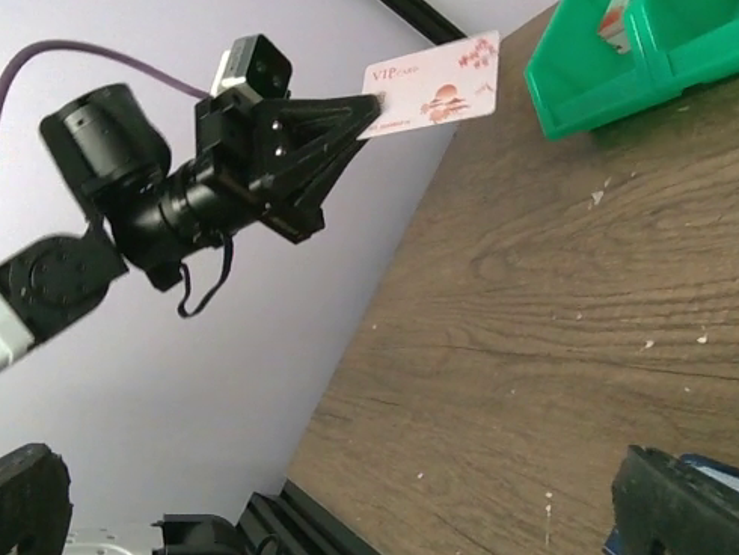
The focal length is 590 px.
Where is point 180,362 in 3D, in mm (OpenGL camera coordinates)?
(-239, -108, -730)

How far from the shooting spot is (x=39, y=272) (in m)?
0.356

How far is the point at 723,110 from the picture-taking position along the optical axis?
16.60 inches

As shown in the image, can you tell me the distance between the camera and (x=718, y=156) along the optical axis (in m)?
0.401

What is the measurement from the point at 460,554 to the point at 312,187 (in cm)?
26.3

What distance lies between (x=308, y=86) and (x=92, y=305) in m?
0.551

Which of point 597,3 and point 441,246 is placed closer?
point 597,3

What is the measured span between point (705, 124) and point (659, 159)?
36 millimetres

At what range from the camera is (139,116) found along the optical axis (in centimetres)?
39.2

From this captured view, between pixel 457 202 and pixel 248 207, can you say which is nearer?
pixel 248 207

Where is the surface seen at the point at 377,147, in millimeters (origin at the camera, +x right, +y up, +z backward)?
(11, 193, -872)

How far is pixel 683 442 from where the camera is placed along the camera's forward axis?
31.3 cm

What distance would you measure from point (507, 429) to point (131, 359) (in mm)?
478

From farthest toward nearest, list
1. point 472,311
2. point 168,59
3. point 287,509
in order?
1. point 168,59
2. point 287,509
3. point 472,311

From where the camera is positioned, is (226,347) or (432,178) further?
(432,178)

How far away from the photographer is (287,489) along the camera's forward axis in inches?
27.17

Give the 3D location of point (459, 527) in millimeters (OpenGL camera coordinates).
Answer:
(62, -174, -416)

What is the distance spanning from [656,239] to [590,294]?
58 mm

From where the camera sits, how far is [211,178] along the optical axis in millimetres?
335

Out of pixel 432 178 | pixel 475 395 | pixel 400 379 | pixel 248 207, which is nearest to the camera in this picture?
pixel 248 207

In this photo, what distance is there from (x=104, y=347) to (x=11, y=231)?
0.567ft

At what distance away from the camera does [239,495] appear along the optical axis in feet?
2.465

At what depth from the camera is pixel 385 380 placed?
625mm
